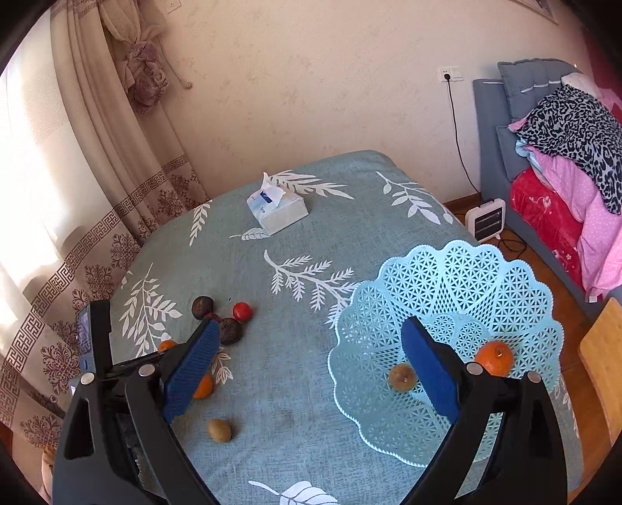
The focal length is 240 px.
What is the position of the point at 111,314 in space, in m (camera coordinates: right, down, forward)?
(-0.478, 0.145, 0.421)

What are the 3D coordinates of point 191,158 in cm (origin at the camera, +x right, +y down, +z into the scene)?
(-62.9, -51.8, 110.1)

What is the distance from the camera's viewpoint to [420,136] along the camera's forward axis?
43.77 inches

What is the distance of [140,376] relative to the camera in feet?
0.200

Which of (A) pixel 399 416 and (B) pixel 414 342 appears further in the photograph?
(A) pixel 399 416

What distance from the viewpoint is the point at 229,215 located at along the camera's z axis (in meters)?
0.567

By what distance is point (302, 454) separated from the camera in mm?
165

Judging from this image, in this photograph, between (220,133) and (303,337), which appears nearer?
(303,337)

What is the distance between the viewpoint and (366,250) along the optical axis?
1.134 ft

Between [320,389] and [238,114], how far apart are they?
1195 mm

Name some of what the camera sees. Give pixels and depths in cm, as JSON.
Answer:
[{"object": "light blue lattice basket", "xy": [466, 279], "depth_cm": 21.7}, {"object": "kiwi", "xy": [219, 430], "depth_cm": 18.5}, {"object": "small brown fruit", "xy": [402, 377], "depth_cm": 18.2}, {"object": "small heater", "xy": [486, 219], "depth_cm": 102.6}]

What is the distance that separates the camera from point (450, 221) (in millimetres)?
317

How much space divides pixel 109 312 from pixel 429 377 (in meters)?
0.295

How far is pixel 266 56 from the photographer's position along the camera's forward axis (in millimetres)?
831

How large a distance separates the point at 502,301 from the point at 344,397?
18.2 cm

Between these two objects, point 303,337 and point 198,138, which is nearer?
point 303,337

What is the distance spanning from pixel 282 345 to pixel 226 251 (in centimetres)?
25.6

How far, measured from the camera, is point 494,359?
0.139 meters
